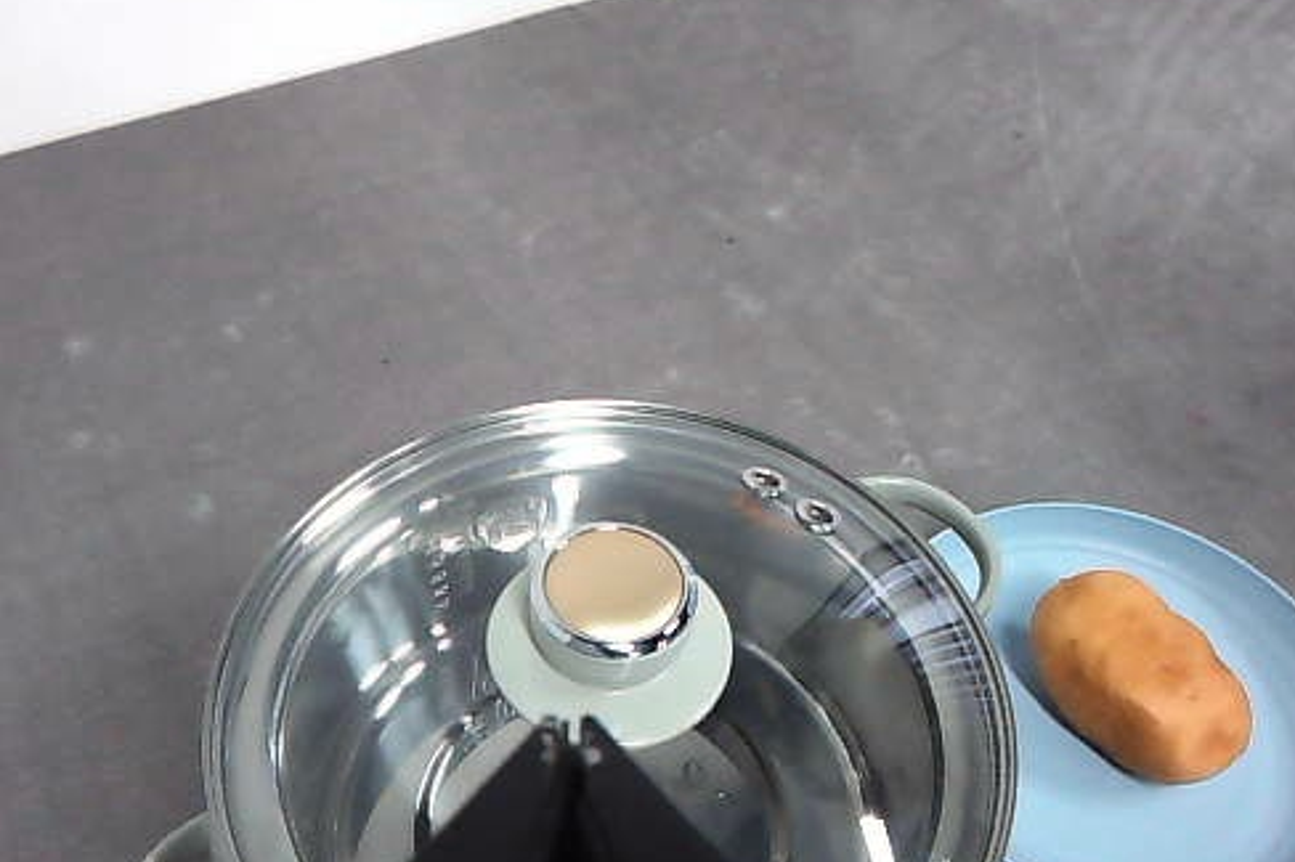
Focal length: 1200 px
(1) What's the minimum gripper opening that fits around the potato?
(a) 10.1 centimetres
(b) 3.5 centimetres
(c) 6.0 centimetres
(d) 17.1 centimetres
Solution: c
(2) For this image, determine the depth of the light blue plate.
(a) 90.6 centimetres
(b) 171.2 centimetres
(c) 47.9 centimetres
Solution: c
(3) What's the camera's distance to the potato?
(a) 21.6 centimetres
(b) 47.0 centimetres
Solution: b
